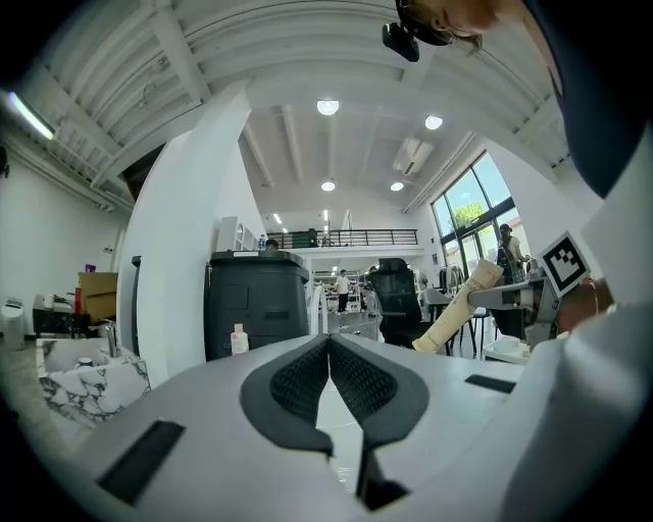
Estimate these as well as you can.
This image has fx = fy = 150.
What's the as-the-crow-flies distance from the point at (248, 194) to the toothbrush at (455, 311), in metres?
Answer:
Estimated: 3.32 m.
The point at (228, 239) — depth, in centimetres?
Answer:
Roughly 181 cm.
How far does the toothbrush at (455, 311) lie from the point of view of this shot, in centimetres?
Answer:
Maybe 21 cm.
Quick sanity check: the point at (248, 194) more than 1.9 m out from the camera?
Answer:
yes
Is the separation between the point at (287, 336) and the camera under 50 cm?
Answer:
no
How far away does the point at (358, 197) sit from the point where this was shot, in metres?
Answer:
The camera is 6.38 m from the point at (358, 197).
